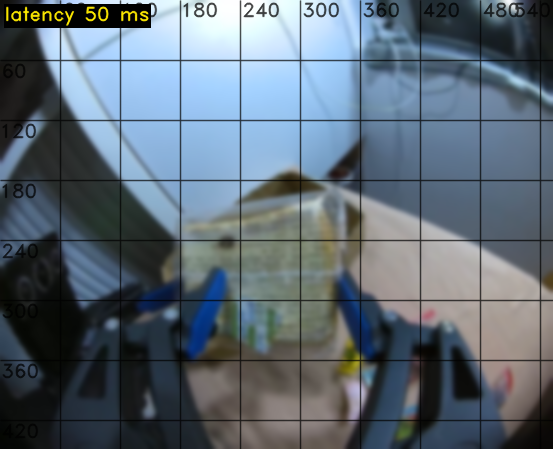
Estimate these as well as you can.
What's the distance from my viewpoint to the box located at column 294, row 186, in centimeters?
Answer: Around 35.9 centimeters.
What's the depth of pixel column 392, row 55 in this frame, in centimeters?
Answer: Around 38.1 centimeters.
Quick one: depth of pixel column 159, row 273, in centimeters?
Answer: Around 48.9 centimeters.
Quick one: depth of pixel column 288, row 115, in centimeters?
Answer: Around 42.2 centimeters.
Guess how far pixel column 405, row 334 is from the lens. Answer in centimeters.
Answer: Around 6.1 centimeters.
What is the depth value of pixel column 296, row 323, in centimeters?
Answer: Around 10.4 centimeters.
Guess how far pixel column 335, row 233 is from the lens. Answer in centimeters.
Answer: Around 10.7 centimeters.
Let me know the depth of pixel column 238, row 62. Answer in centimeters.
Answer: Around 29.5 centimeters.
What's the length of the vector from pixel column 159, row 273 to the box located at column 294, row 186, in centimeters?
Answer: Around 41.7 centimeters.
